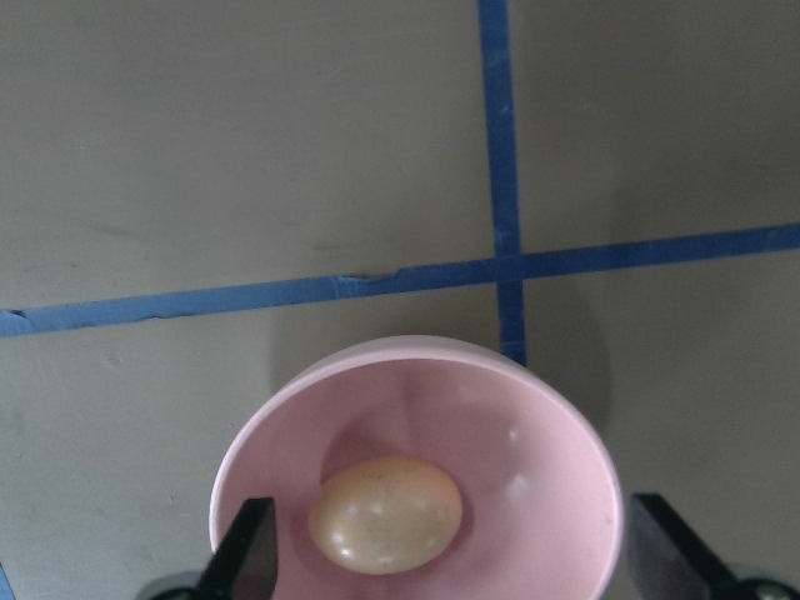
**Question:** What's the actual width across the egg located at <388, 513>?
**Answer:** ~6 cm

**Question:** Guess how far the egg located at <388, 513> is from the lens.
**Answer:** ~21 cm

